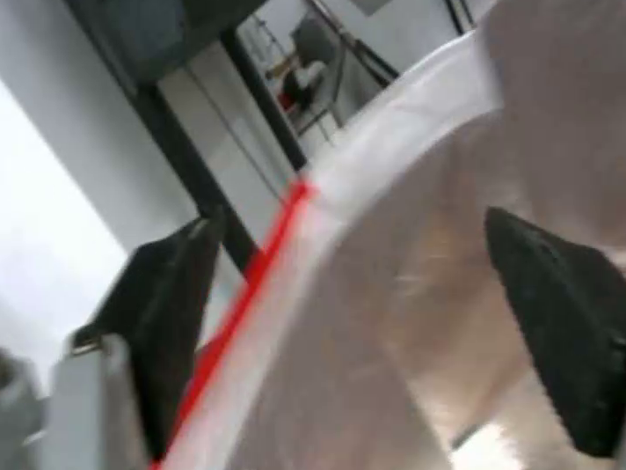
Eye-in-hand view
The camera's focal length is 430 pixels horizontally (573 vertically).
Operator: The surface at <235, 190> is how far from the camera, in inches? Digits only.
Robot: 37.7
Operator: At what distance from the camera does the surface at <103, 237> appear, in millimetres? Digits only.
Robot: 728
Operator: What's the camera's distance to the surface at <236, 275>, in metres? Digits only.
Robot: 0.974
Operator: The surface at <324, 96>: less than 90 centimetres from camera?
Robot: no
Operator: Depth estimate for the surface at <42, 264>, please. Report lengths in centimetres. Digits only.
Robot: 75.7
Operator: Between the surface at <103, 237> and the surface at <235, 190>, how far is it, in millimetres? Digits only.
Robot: 302
